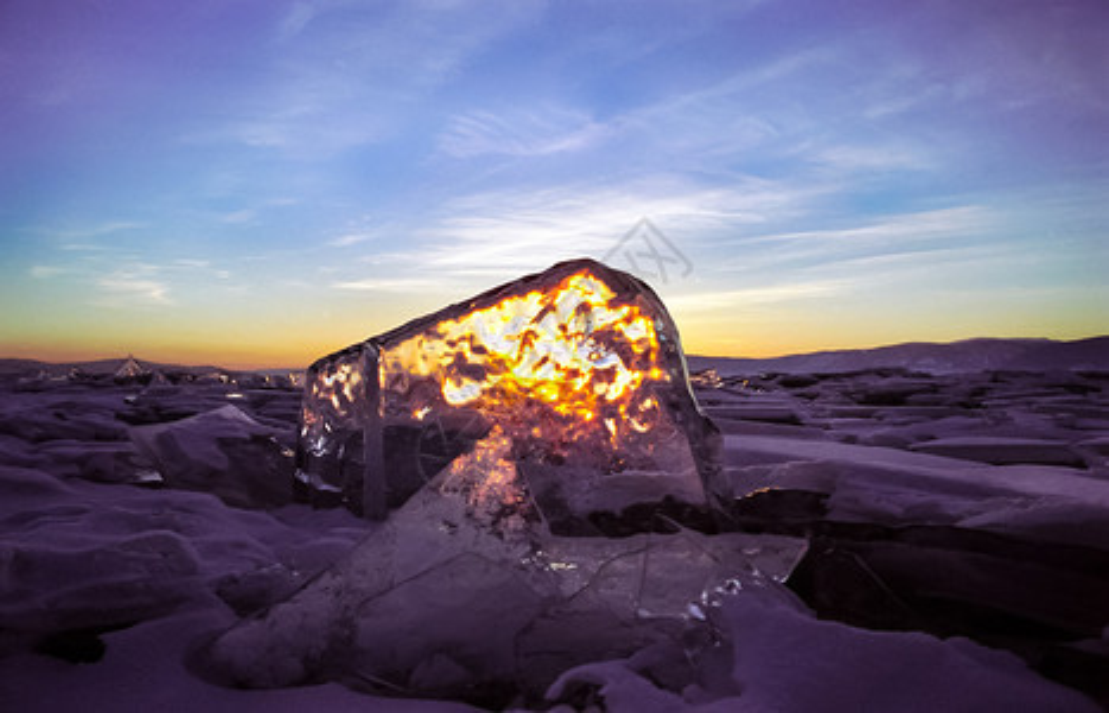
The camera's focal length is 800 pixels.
[request] Estimate, in the real 3D scene, the distance from the translucent ice at (x=488, y=604) to the ice shard at (x=514, y=407).
Options: 1.9 ft | 1.3 ft | 0.8 ft
[reply] 1.3 ft
[request] Work out which of the translucent ice at (x=488, y=604) and the ice shard at (x=514, y=407) is closer to the camera.
Options: the ice shard | the translucent ice
[reply] the translucent ice
[request] The translucent ice at (x=488, y=604) — real length?
Options: 1.3 ft | 2.6 ft | 1.8 ft
[reply] 2.6 ft
